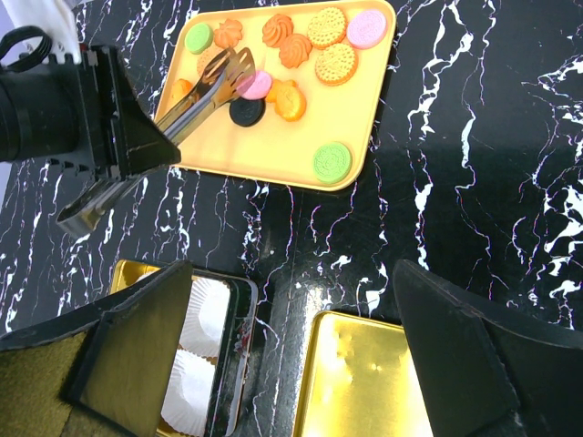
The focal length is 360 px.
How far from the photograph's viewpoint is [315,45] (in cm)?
41.2

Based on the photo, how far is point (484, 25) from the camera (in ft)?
1.142

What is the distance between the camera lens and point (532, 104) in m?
0.319

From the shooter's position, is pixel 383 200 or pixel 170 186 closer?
pixel 383 200

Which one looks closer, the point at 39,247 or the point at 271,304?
the point at 271,304

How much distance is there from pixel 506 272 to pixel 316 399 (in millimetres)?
214

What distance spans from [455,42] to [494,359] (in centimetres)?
37.2

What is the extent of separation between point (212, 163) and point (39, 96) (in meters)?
0.232

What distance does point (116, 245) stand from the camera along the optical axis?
0.505 metres

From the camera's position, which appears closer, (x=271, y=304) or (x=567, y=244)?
(x=567, y=244)

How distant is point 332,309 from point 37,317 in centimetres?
47.9

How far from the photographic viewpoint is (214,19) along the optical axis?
19.60 inches

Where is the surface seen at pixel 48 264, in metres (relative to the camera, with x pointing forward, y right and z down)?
(0.559, -0.390, 0.067)

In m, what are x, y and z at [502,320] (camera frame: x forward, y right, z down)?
(0.083, 0.048, 0.023)

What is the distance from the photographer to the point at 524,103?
322 millimetres

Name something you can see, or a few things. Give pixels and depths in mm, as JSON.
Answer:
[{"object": "pink cookie", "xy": [257, 84], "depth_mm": 422}]

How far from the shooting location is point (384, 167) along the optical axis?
366 mm

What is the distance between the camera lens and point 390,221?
0.354 meters
